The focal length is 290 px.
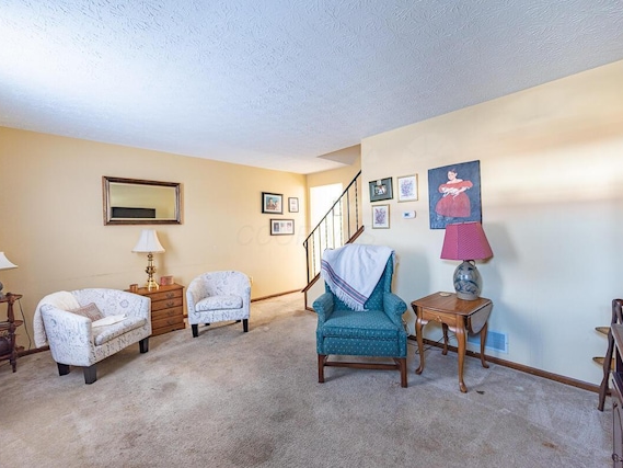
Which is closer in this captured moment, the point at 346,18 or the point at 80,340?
the point at 346,18

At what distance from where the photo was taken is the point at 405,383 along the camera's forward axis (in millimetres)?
2277

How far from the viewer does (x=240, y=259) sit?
4.99 meters

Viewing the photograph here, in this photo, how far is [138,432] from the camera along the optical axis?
1807 mm

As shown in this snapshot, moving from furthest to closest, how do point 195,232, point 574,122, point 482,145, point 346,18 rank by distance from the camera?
point 195,232 → point 482,145 → point 574,122 → point 346,18

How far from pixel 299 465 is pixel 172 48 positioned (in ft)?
8.30

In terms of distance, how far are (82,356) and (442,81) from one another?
12.1 ft

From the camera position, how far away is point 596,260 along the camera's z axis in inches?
86.5

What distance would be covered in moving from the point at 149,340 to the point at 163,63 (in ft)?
9.69

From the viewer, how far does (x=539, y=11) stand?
61.8 inches

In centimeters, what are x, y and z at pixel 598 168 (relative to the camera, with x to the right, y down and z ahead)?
(211, -48, 218)

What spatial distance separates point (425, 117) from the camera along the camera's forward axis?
3066 millimetres

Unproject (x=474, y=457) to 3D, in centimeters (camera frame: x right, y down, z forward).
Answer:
(88, 121, 158)

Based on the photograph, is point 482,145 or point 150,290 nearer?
point 482,145

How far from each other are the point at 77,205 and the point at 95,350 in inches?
75.4

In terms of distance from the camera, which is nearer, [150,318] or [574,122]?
[574,122]

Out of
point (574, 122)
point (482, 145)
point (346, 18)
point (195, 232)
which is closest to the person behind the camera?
point (346, 18)

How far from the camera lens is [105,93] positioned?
91.7 inches

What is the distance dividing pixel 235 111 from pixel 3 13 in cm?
157

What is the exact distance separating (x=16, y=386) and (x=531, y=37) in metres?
4.55

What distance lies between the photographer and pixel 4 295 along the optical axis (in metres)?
2.78

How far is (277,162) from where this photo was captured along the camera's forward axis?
16.1ft

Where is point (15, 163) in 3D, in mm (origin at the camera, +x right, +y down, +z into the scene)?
(-3150, -747, 3010)
